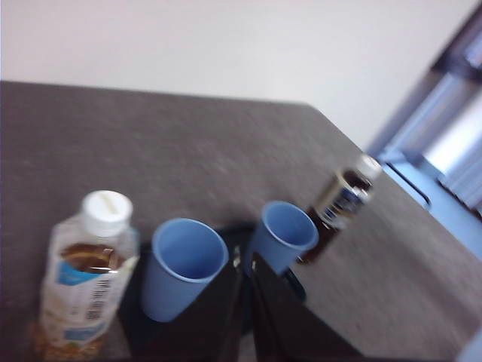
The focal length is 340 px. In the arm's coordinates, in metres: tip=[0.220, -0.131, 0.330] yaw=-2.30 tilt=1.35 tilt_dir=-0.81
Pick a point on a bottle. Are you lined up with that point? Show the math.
Bottle: pixel (94, 245)
Where the gripper would land if it went straight down: below the picture
Offset right in the picture ≈ -0.075 m
Offset up in the picture ≈ 0.096 m
Picture right, in the arm's axes = (cos(yaw), sin(yaw)) = (cos(-2.30), sin(-2.30)) = (-0.666, -0.746)
Picture up, in the arm's axes = (-sin(yaw), cos(yaw)) = (0.746, -0.666)
Move = offset right × picture right + offset up × picture up = -0.075 × (-0.666, -0.746) + 0.096 × (0.746, -0.666) = (0.122, -0.008) m
New position = tip + move = (0.220, -0.131) + (0.122, -0.008) = (0.342, -0.139) m
Length of the move = √(0.122² + (-0.008)²) = 0.122 m
Lined up (within 0.02 m)? 0.122 ≥ 0.02, so no
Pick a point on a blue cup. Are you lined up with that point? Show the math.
Blue cup: pixel (190, 253)
Where the gripper would land if it went straight down: below the picture
Offset right in the picture ≈ 0.009 m
Offset up in the picture ≈ 0.217 m
Picture right, in the arm's axes = (cos(yaw), sin(yaw)) = (cos(-2.30), sin(-2.30)) = (-0.666, -0.746)
Picture up, in the arm's axes = (-sin(yaw), cos(yaw)) = (0.746, -0.666)
Move = offset right × picture right + offset up × picture up = 0.009 × (-0.666, -0.746) + 0.217 × (0.746, -0.666) = (0.156, -0.151) m
New position = tip + move = (0.220, -0.131) + (0.156, -0.151) = (0.376, -0.282) m
Length of the move = √(0.156² + (-0.151)²) = 0.217 m
Lined up (within 0.02 m)? 0.217 ≥ 0.02, so no
